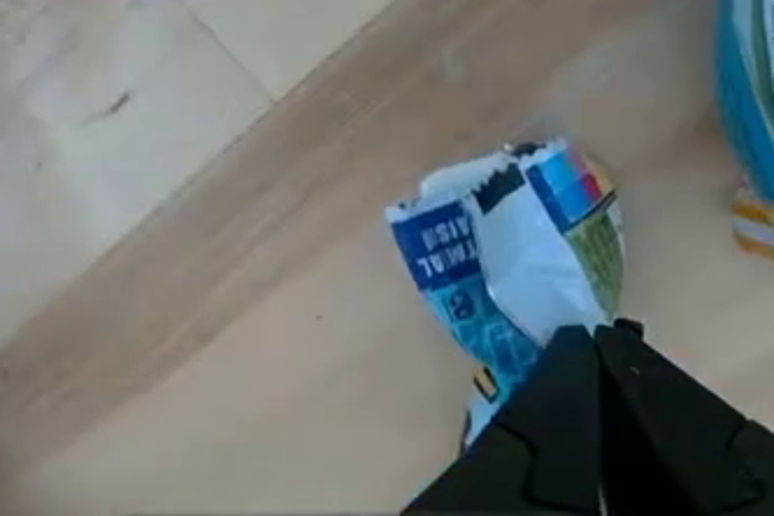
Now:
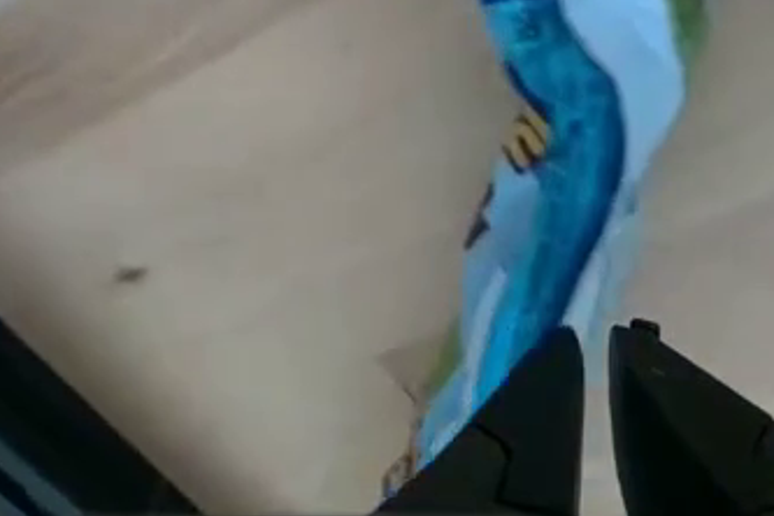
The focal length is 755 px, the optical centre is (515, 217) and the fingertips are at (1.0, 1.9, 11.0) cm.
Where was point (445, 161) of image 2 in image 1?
[415, 412]
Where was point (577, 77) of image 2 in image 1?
[509, 345]
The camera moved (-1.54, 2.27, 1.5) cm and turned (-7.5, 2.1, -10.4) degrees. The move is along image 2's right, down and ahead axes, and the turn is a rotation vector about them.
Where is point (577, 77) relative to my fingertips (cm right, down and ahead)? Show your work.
In image 1: (509, 345)
Lens distortion: small
Corrected for the turn = (509, 345) rotated by (7.5, -2.1, 10.4) degrees = (468, 240)
Shift in y = 240 − 77 = 163 px
Pixels from centre = 240 − 217 = 23 px
Depth = (focal length × move down − pixels from centre × move ahead) / shift = (755 × 2.27 − 23 × 1.5) / 163 = (1713.85 − 34.5) / 163 = 1679.35 / 163 = 10.3 cm
Right of the camera = (x − centre x) × depth / focal length = (577 − 515) × 10.3 / 755 = 0.8 cm
Down from the camera = (y − centre y) × depth / focal length = (77 − 217) × 10.3 / 755 = -1.9 cm
Offset = (right, down, depth) − fingertips = (0.8, -1.9, 10.3) − (1.0, 1.9, 11.0) = (-0.2, -3.8, -0.7) cm
Between the fingers? no
